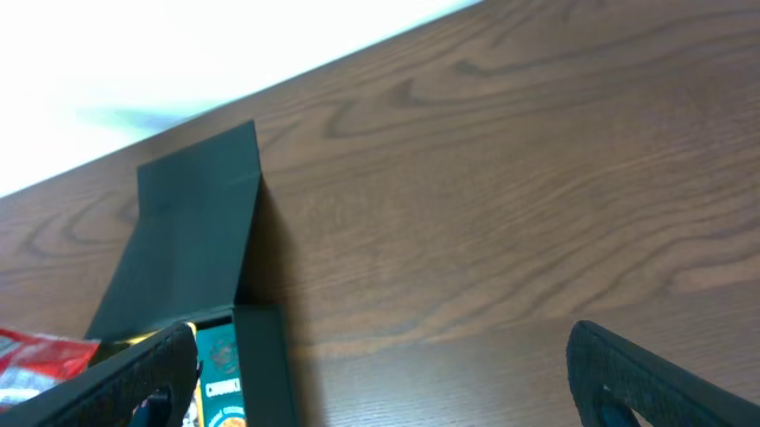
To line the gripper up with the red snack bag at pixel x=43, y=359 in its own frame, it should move 28.1 centimetres left and 17.5 centimetres down.
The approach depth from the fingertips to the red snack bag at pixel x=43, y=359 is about 16.6 centimetres.
